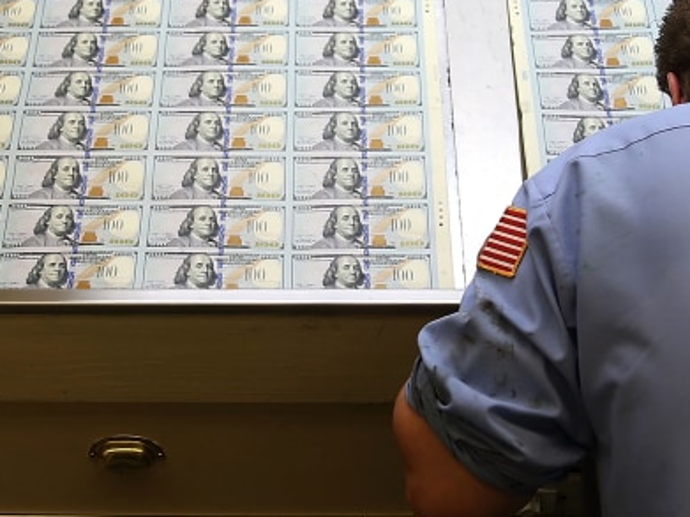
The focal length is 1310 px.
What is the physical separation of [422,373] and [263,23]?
59cm

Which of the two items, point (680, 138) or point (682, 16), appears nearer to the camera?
point (680, 138)

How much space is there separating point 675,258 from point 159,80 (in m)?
0.72

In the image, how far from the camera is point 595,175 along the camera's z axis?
0.90 metres

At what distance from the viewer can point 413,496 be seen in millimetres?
1039

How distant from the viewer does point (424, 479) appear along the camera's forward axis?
1018 millimetres

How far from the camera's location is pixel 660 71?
43.1 inches

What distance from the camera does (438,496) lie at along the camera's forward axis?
39.8 inches

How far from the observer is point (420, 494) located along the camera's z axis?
3.36 feet

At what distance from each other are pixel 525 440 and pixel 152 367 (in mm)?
439

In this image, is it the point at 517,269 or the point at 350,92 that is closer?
the point at 517,269

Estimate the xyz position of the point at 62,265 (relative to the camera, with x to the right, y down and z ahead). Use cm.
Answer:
(-27, 1, 126)

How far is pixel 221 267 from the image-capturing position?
126 cm

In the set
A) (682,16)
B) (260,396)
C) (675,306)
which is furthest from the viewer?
(260,396)

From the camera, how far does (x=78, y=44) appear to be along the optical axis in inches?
56.5

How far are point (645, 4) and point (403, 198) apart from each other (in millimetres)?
395

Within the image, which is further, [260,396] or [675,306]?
[260,396]

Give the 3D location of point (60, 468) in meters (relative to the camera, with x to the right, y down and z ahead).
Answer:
(-0.29, 0.22, 1.37)

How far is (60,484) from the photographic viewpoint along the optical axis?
54.3 inches

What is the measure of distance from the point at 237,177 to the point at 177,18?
23cm

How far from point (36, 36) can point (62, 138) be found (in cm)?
15

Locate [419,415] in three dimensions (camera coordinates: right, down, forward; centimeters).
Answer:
(6, 12, 102)

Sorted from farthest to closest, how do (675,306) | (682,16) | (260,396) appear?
(260,396), (682,16), (675,306)
